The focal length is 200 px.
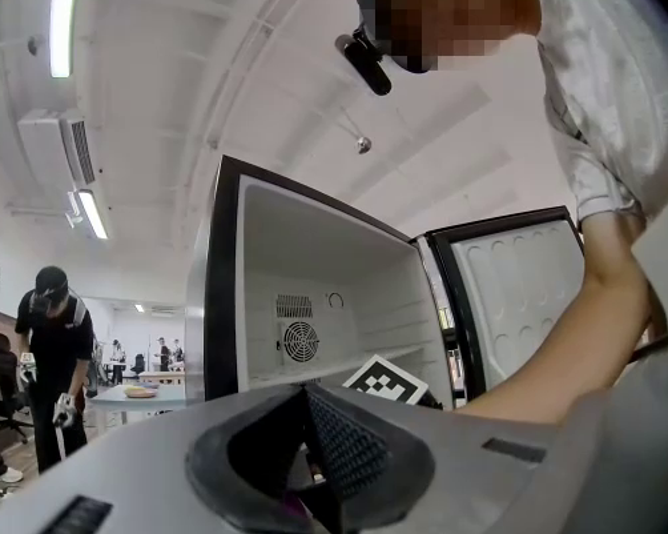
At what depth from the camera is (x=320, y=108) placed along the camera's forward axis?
218.8 centimetres

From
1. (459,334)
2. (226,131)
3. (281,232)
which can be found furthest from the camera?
(226,131)

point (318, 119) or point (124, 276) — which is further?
point (124, 276)

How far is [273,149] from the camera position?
2.585 m

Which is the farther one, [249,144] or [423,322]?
[249,144]

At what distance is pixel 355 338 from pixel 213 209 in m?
0.450

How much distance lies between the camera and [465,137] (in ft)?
9.141

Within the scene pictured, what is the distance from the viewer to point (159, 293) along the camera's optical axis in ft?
11.886

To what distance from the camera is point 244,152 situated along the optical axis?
8.139 feet

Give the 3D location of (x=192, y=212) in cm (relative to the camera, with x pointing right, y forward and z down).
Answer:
(-251.2, 302.8, -103.5)

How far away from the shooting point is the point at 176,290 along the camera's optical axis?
12.715 ft

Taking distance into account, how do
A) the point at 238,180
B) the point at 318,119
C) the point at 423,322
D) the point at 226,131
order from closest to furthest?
the point at 238,180
the point at 423,322
the point at 226,131
the point at 318,119

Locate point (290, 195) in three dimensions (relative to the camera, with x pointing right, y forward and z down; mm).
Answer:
(-49, 225, -85)

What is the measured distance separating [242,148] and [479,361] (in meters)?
3.174

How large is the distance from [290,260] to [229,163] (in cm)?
21.1

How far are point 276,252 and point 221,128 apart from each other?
2715 millimetres

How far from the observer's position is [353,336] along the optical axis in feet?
1.638

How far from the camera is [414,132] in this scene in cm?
270.7

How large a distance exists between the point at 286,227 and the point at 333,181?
11.214 ft

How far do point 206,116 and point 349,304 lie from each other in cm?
274.6

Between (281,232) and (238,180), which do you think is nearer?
(238,180)

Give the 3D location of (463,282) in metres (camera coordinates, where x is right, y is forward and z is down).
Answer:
(0.257, 0.372, 0.028)

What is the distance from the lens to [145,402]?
2.787 feet
